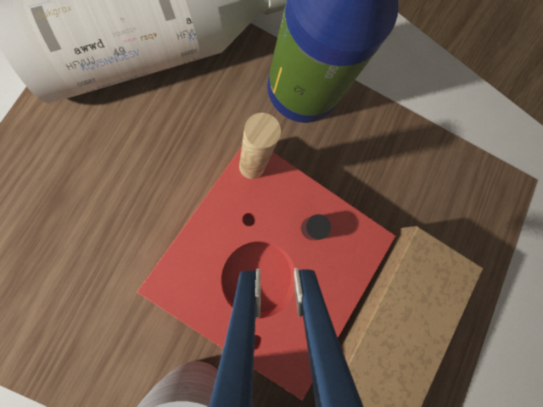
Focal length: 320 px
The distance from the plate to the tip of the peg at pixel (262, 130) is 7.0 centimetres.
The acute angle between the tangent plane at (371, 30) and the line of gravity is 31°.
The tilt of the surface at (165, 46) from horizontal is 67°.
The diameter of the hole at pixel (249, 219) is 0.9 centimetres.
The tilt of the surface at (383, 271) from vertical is 0°.
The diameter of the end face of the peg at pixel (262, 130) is 1.8 centimetres.
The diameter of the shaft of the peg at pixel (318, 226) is 1.7 centimetres.
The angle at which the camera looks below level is 79°.
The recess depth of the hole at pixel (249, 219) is 1.2 centimetres.
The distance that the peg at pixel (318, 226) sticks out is 1.5 centimetres.
